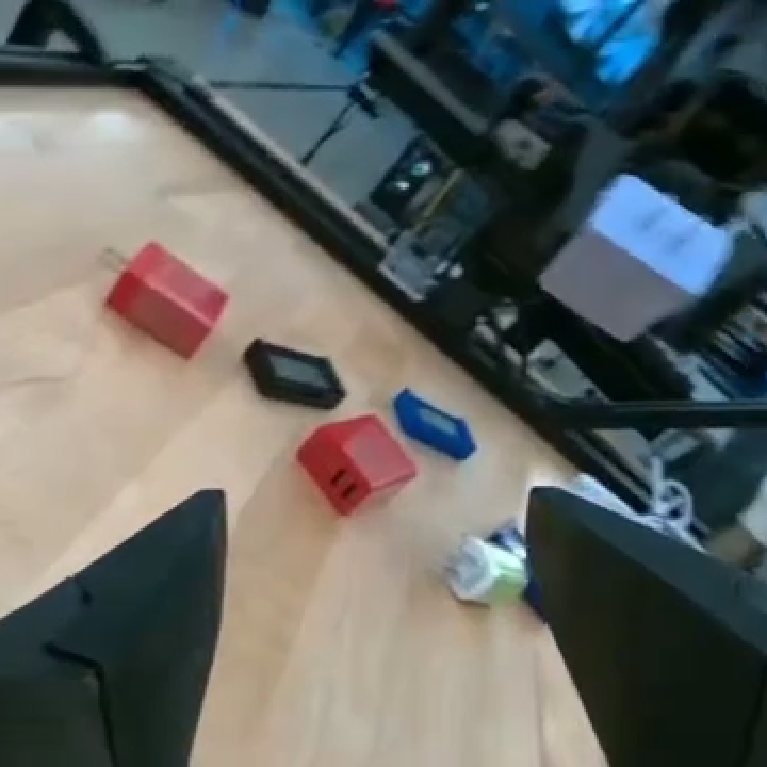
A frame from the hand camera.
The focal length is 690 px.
[request] How much is the width of the red block at (x=165, y=297)? Tell me briefly.
[reply] 5.4 cm wide.
[request] Please tell me the depth of the red block at (x=165, y=297) as seen from the camera. Tell me briefly.
[reply] About 36.4 cm from the camera.
